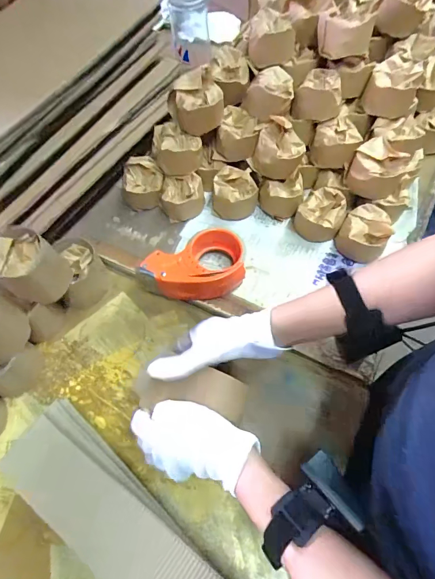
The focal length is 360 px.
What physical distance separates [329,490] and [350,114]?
563mm

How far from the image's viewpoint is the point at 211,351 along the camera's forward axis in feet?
1.340

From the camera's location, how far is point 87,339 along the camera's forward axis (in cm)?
54.0

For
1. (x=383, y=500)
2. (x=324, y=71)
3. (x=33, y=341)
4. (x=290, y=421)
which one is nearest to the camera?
(x=383, y=500)

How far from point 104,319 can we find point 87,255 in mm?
101

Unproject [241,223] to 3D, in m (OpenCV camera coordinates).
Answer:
(0.041, -0.114, 0.621)

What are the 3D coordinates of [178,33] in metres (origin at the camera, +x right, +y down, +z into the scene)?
(-0.106, -0.701, 0.982)

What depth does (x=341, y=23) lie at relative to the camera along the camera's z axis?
54.9 cm

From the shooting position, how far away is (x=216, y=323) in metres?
0.444

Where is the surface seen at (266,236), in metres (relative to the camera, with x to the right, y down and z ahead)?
(0.082, -0.089, 0.605)

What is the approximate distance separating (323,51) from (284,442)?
59.4 centimetres

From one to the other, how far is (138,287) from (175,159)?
0.725ft

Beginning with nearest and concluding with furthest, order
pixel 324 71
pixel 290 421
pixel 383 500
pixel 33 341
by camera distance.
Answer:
1. pixel 383 500
2. pixel 290 421
3. pixel 33 341
4. pixel 324 71

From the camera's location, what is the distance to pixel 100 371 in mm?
511

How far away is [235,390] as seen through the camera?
0.417 metres

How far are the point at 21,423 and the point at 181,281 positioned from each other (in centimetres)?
28.6

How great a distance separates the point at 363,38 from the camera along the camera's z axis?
1.841 ft

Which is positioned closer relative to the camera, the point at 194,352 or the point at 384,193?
the point at 194,352

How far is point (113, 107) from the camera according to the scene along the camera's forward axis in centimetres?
61.8

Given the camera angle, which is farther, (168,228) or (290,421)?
(168,228)

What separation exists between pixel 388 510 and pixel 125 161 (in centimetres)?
64.6

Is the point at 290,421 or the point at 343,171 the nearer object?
the point at 290,421

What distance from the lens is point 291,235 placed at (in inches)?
23.90
